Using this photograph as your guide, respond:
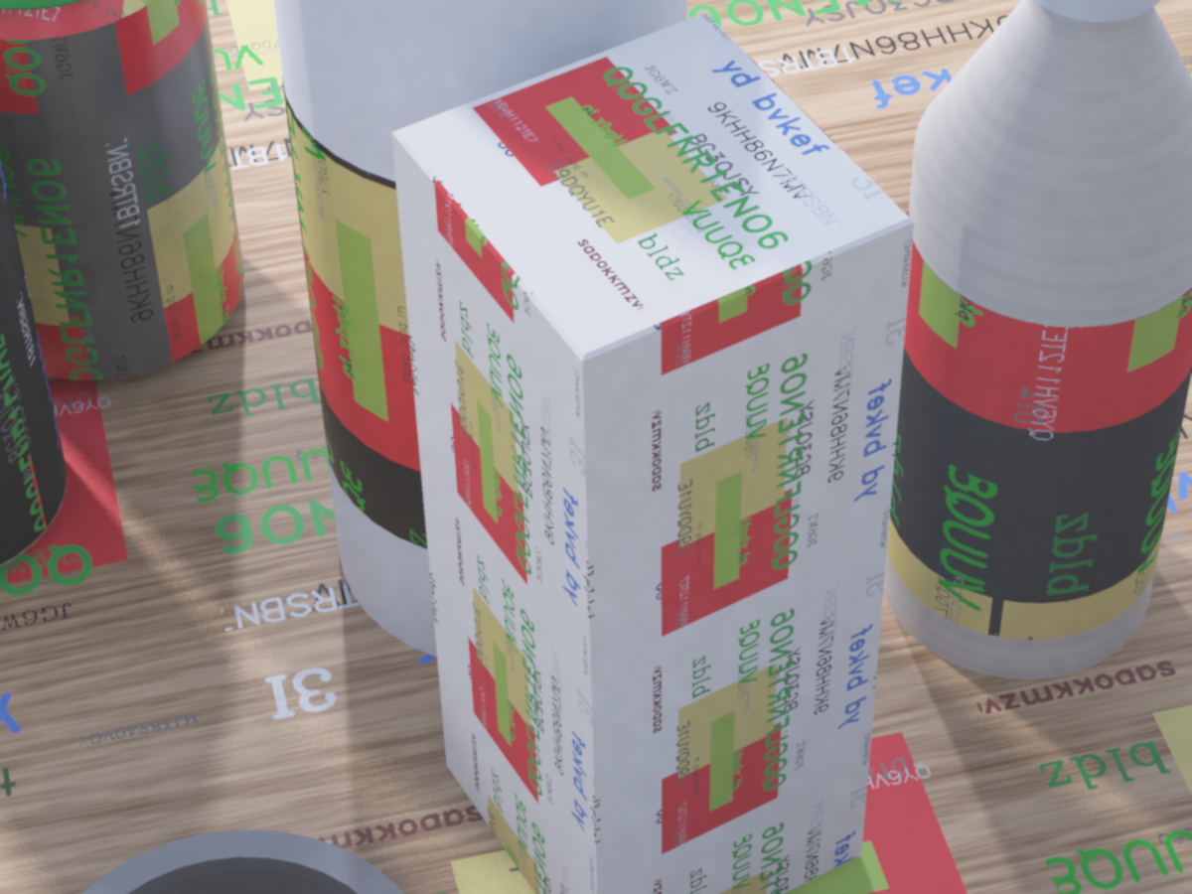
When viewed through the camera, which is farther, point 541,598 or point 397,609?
point 397,609

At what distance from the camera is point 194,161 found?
0.753 meters

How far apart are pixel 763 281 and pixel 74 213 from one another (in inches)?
10.63

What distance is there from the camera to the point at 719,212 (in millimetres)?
539

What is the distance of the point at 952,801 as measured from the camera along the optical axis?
0.690 m

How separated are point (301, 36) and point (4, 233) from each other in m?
0.122

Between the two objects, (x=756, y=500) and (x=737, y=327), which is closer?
(x=737, y=327)

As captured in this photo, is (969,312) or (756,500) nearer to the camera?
(756,500)

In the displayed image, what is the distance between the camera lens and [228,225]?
785 mm

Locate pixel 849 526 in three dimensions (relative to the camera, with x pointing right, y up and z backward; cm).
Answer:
(5.1, -1.6, -59.0)

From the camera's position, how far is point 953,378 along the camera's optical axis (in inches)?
25.77

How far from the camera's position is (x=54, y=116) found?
2.354ft

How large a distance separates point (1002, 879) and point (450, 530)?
15.7cm

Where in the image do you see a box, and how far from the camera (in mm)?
(655, 464), 543 mm

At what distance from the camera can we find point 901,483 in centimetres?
69.8

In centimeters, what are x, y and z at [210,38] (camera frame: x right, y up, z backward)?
(-9.8, 10.4, -74.9)

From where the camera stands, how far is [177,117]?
738 mm

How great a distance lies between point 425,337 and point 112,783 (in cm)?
17.1
